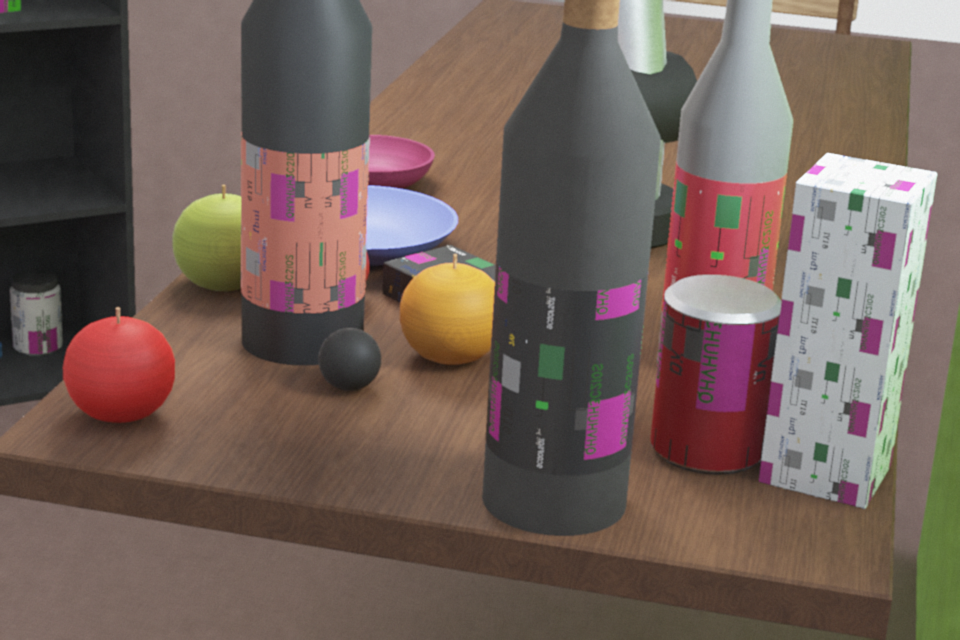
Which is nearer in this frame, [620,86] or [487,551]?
[620,86]

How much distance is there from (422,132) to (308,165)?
59.8 centimetres

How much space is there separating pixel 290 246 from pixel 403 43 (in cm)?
397.5

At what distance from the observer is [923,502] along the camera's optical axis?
2.686 meters

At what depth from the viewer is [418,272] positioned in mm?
1352

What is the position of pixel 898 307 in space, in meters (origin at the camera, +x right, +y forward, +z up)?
(0.247, 1.051, 0.007)

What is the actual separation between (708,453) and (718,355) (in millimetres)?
67

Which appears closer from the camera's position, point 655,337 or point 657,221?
point 655,337

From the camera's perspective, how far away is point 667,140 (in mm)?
1500

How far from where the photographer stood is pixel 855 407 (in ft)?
3.529

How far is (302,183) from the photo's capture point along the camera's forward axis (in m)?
1.197

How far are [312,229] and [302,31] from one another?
136 millimetres

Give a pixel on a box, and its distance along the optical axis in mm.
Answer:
(845,327), 1061 mm

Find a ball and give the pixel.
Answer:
(349, 359)

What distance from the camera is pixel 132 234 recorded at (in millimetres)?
2829

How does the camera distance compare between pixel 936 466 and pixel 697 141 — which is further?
pixel 936 466

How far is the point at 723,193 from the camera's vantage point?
1.199 metres

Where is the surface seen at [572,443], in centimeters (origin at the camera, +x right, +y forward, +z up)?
(5.3, 102.3, -7.1)

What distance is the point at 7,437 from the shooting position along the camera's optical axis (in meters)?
1.126
